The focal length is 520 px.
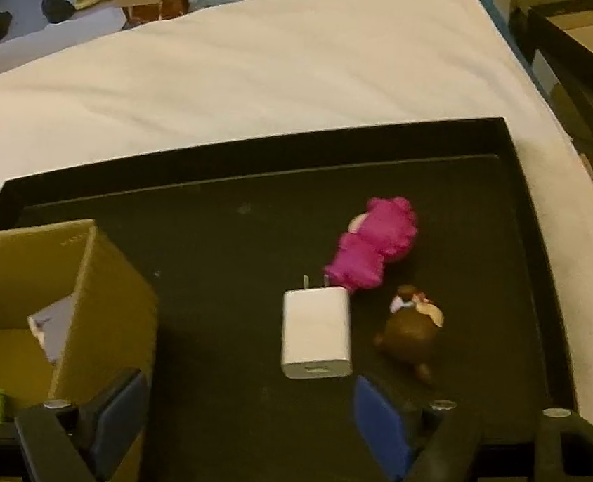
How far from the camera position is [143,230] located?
37.9cm

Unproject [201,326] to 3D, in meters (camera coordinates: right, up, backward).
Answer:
(-0.059, -0.053, -0.320)

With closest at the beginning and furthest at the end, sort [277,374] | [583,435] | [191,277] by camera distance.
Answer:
[583,435], [277,374], [191,277]

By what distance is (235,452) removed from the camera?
26.6cm

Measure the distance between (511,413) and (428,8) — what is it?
0.396m

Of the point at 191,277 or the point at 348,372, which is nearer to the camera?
the point at 348,372

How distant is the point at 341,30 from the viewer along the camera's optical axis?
1.598ft

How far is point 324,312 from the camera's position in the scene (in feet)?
0.949

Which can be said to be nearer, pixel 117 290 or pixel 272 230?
pixel 117 290

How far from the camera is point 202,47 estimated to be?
1.705 ft

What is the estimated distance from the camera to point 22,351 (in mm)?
315

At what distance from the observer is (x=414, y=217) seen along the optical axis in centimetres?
31.7

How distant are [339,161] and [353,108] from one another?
65 millimetres

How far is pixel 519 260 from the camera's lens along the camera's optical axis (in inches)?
12.06

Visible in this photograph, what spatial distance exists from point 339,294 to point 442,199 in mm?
107

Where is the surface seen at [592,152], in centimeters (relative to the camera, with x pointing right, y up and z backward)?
(29.6, 8.9, -46.0)

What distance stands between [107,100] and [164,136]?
107 millimetres
